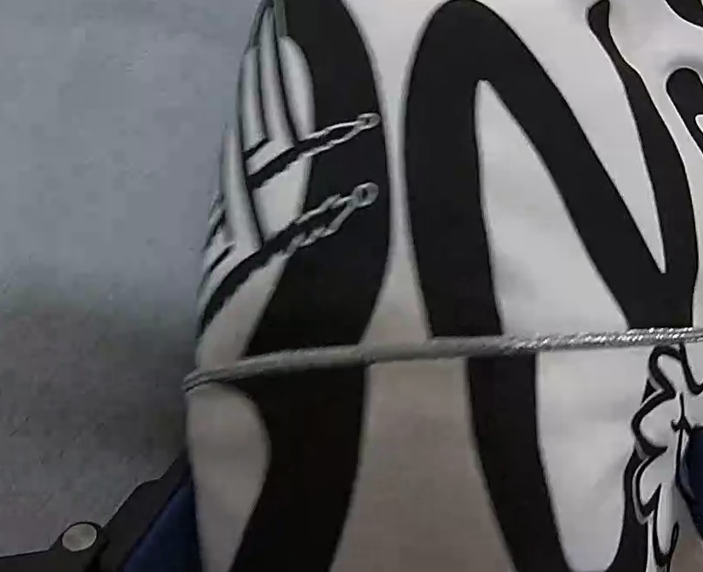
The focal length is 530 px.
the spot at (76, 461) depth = 3.9 inches.
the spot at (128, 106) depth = 5.2 inches.
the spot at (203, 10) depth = 5.8 inches.
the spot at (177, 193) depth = 5.1 inches.
